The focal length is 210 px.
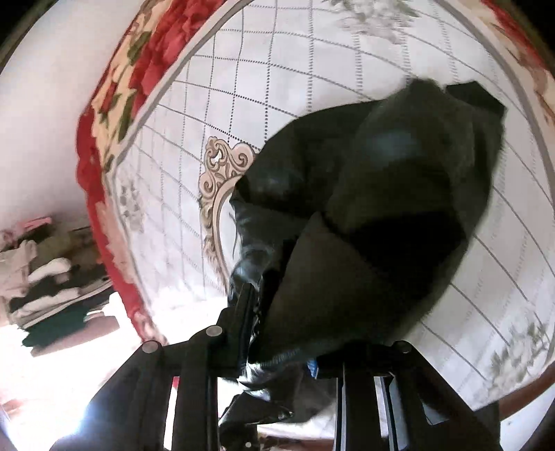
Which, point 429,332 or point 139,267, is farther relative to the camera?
point 139,267

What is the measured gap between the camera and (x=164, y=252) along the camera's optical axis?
0.969ft

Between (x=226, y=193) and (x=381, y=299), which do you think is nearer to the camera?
(x=381, y=299)

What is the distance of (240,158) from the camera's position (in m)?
0.195

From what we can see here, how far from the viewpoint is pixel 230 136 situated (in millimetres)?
195

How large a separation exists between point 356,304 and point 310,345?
2.3 cm

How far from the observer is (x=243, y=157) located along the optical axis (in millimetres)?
192

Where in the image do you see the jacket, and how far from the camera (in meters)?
(382, 215), 0.091 meters

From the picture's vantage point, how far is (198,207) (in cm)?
23.8

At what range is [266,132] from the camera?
0.577 feet

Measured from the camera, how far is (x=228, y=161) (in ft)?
0.666

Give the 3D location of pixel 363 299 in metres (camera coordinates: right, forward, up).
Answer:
(0.032, 0.076, -0.025)

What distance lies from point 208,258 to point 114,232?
35.2 cm

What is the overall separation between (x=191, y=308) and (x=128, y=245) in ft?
0.721

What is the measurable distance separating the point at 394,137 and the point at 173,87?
0.987ft

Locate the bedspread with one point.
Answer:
[312, 62]

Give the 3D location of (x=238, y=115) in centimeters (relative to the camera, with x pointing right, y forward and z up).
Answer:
(-4.3, 18.6, 11.9)

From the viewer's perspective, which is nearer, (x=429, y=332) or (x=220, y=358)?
(x=220, y=358)

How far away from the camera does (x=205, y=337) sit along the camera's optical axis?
66 millimetres
